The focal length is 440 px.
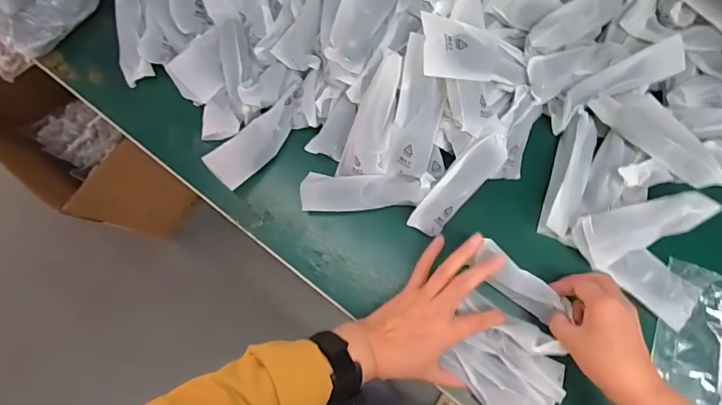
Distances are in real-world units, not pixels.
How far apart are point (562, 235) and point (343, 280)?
0.828ft

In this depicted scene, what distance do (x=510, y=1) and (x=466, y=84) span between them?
0.094m

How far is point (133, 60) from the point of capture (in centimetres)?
56.1

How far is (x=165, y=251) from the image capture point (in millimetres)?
1379

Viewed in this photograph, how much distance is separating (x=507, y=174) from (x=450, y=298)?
166mm

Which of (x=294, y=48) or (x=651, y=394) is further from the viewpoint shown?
(x=294, y=48)

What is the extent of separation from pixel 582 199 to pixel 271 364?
367 mm

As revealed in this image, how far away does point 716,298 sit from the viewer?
1.453ft

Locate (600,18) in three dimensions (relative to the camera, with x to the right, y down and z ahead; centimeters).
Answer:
(26.7, -20.6, 47.2)

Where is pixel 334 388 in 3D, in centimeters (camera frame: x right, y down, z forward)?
(-2.2, 16.2, 38.8)

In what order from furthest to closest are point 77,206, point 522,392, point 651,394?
point 77,206 > point 522,392 > point 651,394

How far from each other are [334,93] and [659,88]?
389 mm

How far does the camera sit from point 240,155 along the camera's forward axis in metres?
0.518

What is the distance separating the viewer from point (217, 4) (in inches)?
20.79

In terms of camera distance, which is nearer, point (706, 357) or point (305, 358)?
point (305, 358)

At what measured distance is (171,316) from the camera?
154.7 centimetres

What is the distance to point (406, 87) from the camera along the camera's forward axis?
1.539 feet

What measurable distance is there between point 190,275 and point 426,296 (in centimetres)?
121.5

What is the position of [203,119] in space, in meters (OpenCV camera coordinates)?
(-0.185, -0.099, 0.536)

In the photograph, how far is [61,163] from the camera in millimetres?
1138

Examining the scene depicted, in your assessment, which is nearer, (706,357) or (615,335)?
(615,335)

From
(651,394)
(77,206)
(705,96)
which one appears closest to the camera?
(651,394)

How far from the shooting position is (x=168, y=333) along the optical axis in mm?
1559
